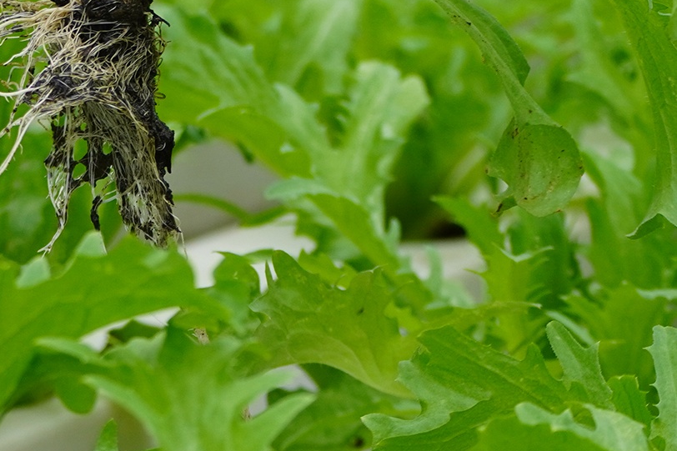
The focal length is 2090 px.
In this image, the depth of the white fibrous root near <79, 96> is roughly 0.59 m.
